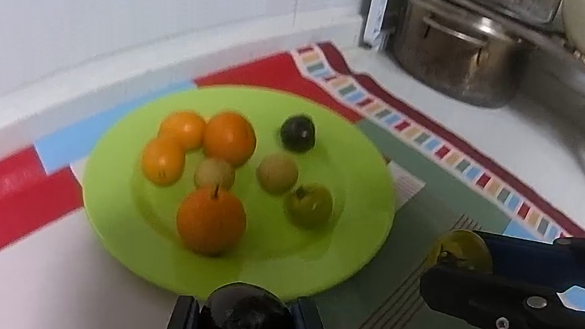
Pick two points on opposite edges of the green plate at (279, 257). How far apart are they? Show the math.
Actual size ≈ 21.3 cm
Edge pixels: (83, 190), (393, 195)
Size in the image = sqrt((393 - 83)^2 + (195 - 190)^2) = 310 px
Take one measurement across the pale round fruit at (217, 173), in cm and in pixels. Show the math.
Actual size ≈ 2.7 cm
Edge pixels: (194, 171), (235, 175)
Size in the image = sqrt((235 - 194)^2 + (175 - 171)^2) = 41 px
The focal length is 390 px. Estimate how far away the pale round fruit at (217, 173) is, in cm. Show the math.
Depth = focal length * actual size / size in the image = 390 * 2.7 / 41 = 25.7 cm
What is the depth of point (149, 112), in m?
0.32
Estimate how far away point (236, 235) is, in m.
0.23
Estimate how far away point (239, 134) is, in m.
0.27
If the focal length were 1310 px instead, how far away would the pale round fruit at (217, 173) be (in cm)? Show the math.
Depth = focal length * actual size / size in the image = 1310 * 2.7 / 41 = 86.3 cm
